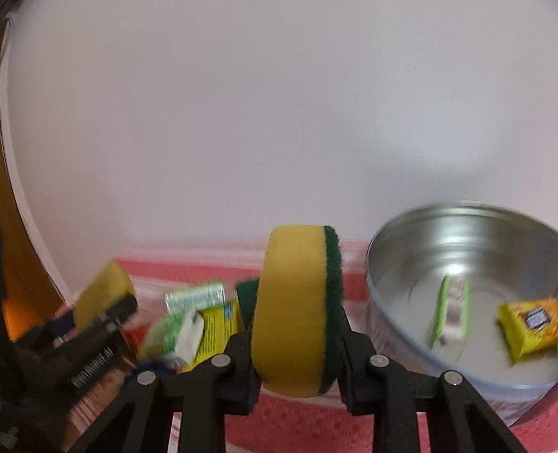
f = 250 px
Input: Between the spot at pixel (241, 171) and the spot at pixel (345, 77), what's closest to the camera?
Output: spot at pixel (345, 77)
Input: What is the depth value of the spot at pixel (432, 59) (centimetres)? Just the number.
Output: 22.0
Input: Distance of the spot at pixel (168, 380) from the lens (centimetres)? Just the number.
Output: 6.6
Input: How far back from the lens is the spot at pixel (152, 70) (centimetres)? Just the number.
Output: 35.4
Input: Camera-to-spot at pixel (372, 76) range (centimetres)? Just the number.
Output: 26.8
Input: Say the depth of the spot at pixel (247, 117). Give it in centimetres. Just the number.
Output: 36.2
Input: How far do you reckon the spot at pixel (247, 117) is from the spot at pixel (345, 77) (centimetres)? Just the number.
Output: 15.9
